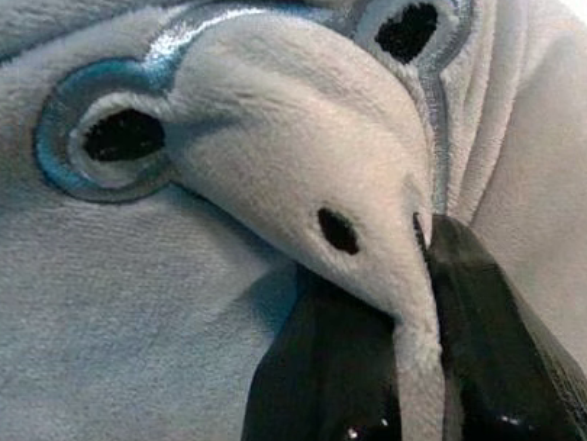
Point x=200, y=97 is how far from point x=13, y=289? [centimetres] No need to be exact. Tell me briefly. Point x=13, y=289 and point x=200, y=97 are 4 cm apart.
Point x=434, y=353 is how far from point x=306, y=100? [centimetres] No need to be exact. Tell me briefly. Point x=306, y=100 and point x=434, y=353 are 3 cm apart.
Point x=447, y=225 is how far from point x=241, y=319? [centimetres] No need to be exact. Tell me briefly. Point x=241, y=319 and point x=447, y=225 are 3 cm apart.
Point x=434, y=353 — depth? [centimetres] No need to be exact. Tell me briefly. Point x=434, y=353 lies at roughly 7 cm from the camera.
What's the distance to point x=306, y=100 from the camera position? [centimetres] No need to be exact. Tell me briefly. Point x=306, y=100 has a depth from the camera of 7 cm.
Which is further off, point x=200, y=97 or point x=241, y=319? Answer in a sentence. Of point x=200, y=97 and point x=241, y=319, the more remote from the camera is point x=241, y=319.
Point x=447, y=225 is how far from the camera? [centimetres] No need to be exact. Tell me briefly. The scene depth at point x=447, y=225 is 9 cm.
